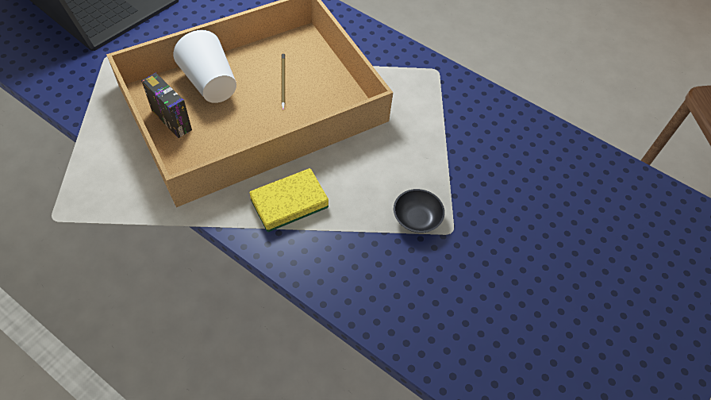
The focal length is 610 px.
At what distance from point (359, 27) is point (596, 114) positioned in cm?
117.8

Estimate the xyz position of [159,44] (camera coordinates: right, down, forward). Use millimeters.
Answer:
(-349, -277, 1078)

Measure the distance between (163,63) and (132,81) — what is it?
6.6cm

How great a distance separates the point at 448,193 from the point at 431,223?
7.3 cm

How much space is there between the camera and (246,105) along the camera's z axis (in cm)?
109.4

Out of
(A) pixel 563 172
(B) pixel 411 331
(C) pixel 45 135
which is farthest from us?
(C) pixel 45 135

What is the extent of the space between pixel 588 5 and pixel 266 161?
1896 mm

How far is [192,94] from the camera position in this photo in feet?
3.621

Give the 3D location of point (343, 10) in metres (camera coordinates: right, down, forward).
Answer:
(-0.024, -0.392, 1.256)

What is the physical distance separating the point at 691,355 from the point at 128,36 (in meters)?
1.119

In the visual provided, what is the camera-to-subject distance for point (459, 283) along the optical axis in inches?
36.38

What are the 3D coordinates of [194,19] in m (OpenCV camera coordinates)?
(-0.325, -0.363, 1.219)

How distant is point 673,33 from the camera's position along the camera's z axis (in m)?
2.328

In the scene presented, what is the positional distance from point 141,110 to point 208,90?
135 millimetres

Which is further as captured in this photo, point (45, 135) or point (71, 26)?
point (45, 135)

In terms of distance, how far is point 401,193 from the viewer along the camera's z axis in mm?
982

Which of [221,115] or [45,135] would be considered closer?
[221,115]

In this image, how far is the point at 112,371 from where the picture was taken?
1.516 meters

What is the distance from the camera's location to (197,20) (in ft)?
3.996

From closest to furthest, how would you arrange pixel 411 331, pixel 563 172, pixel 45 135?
1. pixel 411 331
2. pixel 563 172
3. pixel 45 135

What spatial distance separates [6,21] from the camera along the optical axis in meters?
1.188

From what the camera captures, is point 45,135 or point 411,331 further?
point 45,135

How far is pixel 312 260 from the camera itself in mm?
933
